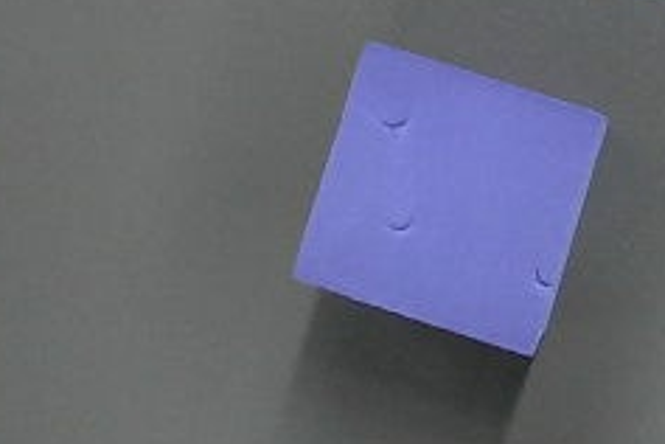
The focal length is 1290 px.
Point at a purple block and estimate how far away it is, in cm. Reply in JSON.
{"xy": [453, 189], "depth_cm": 31.1}
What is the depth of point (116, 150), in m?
0.382
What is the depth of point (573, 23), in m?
0.371
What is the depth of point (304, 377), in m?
0.374
